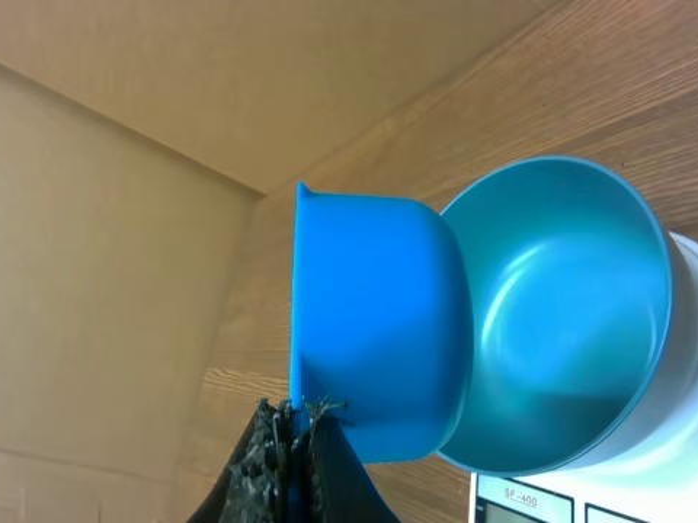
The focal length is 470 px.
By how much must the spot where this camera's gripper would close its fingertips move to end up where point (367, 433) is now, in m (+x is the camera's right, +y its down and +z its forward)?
(0.013, 0.004, 0.010)

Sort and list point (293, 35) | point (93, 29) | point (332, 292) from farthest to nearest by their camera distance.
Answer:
point (93, 29) > point (293, 35) > point (332, 292)

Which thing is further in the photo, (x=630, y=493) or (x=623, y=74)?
(x=623, y=74)

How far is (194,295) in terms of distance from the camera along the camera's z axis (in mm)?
902

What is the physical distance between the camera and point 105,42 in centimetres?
62.8

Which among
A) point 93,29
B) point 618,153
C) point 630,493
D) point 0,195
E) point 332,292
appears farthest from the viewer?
point 0,195

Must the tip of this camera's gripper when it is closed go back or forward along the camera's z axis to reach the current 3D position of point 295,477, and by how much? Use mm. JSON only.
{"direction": "back", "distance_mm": 24}

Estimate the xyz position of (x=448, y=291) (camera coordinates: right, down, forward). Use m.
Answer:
(0.023, 0.007, 0.113)

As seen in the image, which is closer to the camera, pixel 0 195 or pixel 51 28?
pixel 51 28

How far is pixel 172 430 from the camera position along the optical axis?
0.85 m

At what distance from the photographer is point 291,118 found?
2.318 feet

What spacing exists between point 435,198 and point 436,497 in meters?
0.28

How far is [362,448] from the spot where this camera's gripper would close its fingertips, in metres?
0.02

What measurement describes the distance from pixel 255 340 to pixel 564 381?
563mm

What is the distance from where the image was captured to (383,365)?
105 millimetres

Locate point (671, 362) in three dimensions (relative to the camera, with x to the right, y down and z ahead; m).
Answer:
(0.123, 0.039, 0.192)

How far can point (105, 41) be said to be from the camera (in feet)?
2.05

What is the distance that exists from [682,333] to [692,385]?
0.04 m

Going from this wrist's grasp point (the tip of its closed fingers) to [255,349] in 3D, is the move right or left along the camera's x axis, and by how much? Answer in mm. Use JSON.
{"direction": "left", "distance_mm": 144}

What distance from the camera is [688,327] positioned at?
0.659 feet

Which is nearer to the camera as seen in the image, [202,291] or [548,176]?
[548,176]

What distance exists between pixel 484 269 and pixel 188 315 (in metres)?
0.70

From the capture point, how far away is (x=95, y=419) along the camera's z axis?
0.77 m

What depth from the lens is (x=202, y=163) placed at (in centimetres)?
89.5

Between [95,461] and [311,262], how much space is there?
0.84m

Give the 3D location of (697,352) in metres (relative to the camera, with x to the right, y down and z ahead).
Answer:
(0.148, 0.039, 0.215)

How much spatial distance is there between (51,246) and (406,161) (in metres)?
0.61
